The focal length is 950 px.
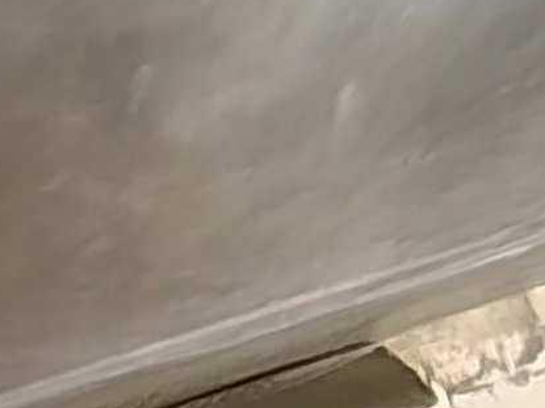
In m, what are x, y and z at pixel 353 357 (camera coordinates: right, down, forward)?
(0.050, 0.096, 0.605)

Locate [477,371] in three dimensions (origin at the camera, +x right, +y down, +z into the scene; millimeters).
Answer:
(127, 106, 619)

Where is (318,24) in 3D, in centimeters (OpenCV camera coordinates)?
(0.6, -2.6, 13.7)

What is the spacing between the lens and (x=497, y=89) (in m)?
0.201

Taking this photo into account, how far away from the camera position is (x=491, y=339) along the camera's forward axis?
2.062 feet

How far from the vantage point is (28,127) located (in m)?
0.137

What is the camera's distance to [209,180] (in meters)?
0.192

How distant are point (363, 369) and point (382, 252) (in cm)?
24.0

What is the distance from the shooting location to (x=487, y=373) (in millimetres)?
619

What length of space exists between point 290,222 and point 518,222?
0.158 metres

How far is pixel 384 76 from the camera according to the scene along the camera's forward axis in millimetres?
171

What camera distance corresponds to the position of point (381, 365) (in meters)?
0.568

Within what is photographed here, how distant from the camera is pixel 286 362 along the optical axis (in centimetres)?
55.8

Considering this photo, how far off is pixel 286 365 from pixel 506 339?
15.3 centimetres

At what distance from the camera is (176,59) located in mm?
132
